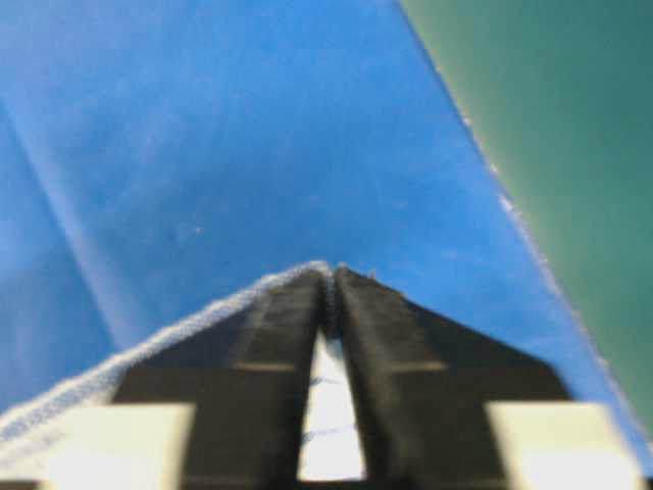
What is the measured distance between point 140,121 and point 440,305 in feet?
0.492

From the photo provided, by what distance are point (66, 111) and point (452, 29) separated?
177 mm

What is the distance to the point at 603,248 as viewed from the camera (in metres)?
0.291

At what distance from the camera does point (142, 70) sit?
0.289 m

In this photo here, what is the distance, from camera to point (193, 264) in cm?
27.3

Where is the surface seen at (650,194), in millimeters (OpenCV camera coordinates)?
(146, -27, 295)

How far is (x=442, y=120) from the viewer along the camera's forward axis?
11.73 inches

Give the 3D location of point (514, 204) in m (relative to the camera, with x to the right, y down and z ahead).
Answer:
(0.085, -0.022, 0.292)

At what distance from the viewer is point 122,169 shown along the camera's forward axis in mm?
279

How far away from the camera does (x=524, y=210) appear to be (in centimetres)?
29.2

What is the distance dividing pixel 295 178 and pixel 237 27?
0.075 meters

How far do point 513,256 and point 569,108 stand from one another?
0.077 metres

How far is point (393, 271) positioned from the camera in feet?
0.919

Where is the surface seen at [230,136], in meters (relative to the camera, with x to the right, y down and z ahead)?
(-0.040, -0.051, 0.287)

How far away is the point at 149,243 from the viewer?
0.273m

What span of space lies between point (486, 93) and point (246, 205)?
121 mm

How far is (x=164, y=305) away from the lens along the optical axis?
0.268 metres

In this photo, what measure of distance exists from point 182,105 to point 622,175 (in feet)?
0.651
